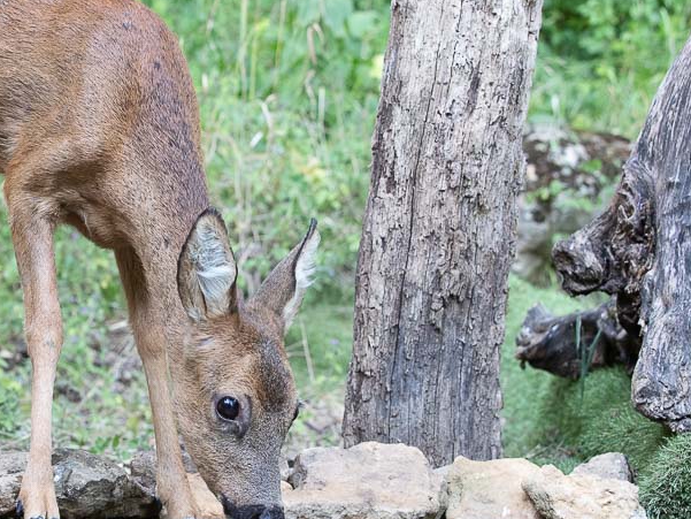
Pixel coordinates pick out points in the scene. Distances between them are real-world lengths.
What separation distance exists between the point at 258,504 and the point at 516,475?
5.62 ft

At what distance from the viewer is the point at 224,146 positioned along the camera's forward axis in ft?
62.5

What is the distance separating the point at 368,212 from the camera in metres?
12.3

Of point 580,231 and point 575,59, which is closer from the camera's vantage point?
point 580,231

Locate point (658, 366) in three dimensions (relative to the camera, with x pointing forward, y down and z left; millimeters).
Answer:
(11470, 420, -1227)

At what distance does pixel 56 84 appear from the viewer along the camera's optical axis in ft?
38.9

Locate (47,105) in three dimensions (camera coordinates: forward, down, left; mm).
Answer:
(11838, -629, 1215)

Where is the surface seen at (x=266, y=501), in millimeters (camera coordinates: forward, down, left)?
(10096, 838, 275)

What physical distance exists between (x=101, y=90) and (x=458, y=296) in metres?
1.73

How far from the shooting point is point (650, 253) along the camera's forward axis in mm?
12439

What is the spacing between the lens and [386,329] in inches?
479

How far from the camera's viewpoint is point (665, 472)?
11.5 meters

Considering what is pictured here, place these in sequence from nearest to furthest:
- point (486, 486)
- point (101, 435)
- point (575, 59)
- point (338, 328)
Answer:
point (486, 486), point (101, 435), point (338, 328), point (575, 59)

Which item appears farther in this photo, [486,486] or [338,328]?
[338,328]

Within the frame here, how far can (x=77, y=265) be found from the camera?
59.2ft

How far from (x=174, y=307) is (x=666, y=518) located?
214 centimetres

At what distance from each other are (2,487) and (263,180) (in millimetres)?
7905

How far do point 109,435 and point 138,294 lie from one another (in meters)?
2.51

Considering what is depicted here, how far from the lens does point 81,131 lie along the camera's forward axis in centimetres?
1146

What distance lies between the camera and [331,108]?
67.9 ft

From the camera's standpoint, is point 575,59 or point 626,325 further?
point 575,59

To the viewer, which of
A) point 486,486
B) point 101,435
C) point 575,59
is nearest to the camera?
point 486,486

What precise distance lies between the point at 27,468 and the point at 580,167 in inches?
373
